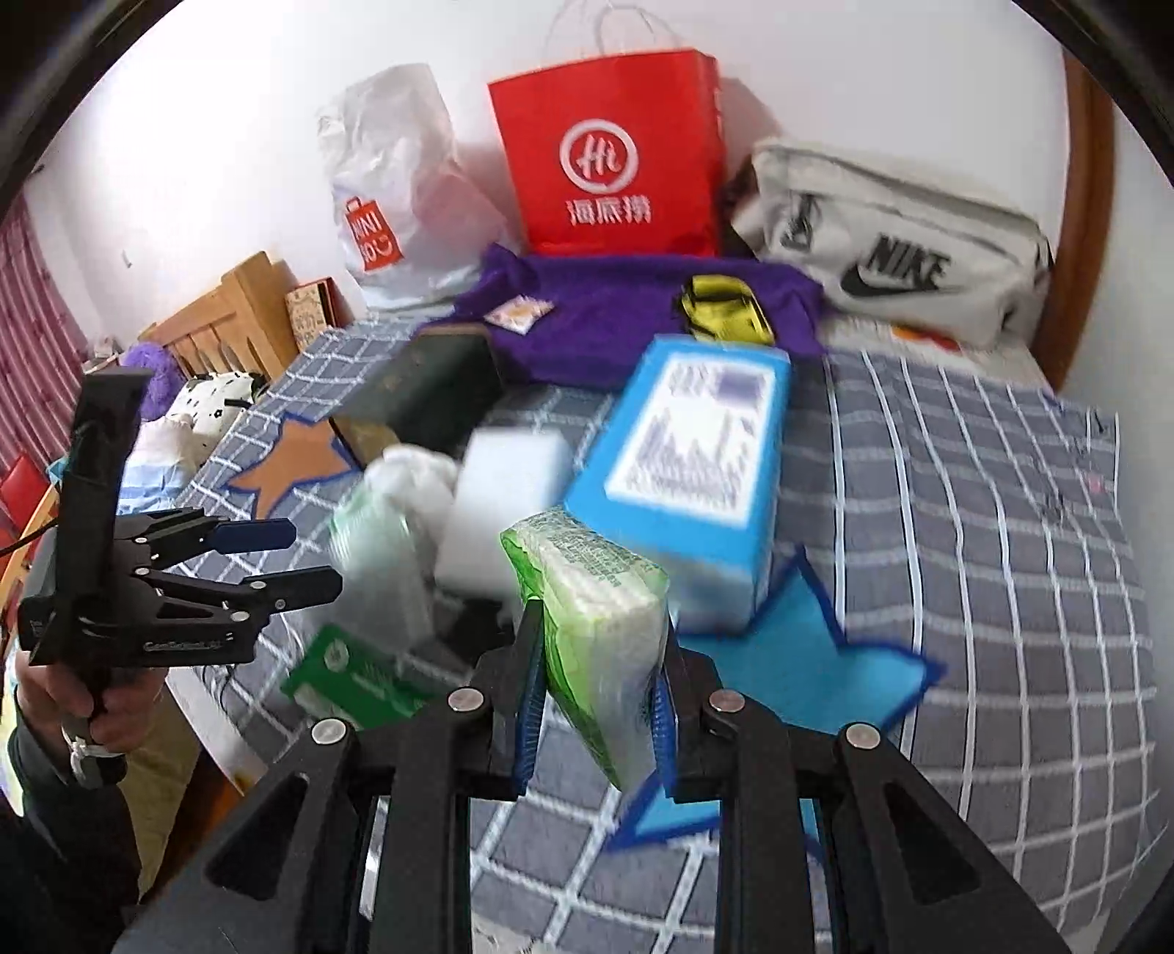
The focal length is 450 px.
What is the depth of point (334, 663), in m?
0.215
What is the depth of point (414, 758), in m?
0.061
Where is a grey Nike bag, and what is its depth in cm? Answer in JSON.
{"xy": [907, 243], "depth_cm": 30.2}
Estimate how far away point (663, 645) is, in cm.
9.6
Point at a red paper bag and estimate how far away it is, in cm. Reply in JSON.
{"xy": [613, 144], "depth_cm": 35.5}
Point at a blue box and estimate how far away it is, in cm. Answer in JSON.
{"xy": [679, 481], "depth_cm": 19.7}
